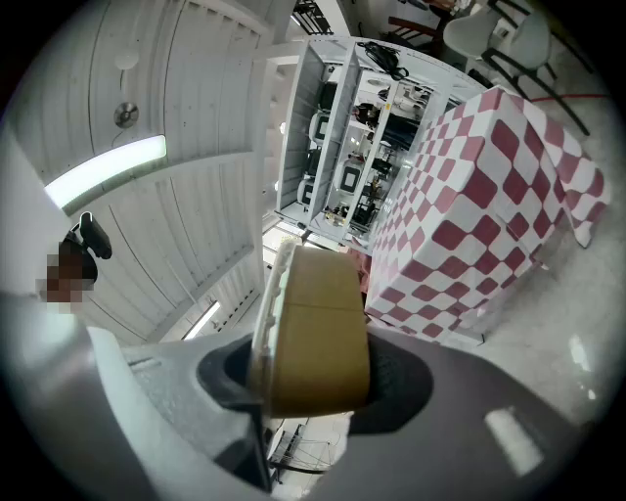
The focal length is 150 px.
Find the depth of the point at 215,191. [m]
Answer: About 1.98 metres.
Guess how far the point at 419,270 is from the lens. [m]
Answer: About 0.40 metres.
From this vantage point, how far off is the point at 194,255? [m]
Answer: About 2.05 metres.
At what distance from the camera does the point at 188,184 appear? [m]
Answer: About 1.49 metres.
